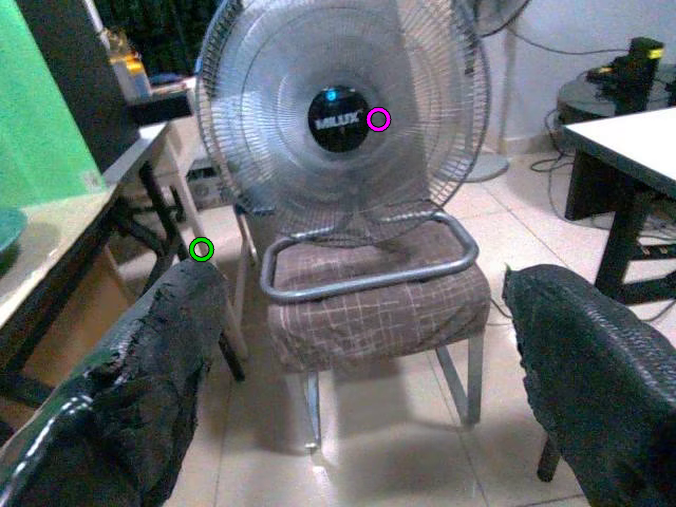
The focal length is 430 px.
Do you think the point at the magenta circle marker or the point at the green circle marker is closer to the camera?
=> Closer: the point at the magenta circle marker
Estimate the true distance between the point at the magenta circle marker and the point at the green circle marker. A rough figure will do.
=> Straight line: 62 cm.
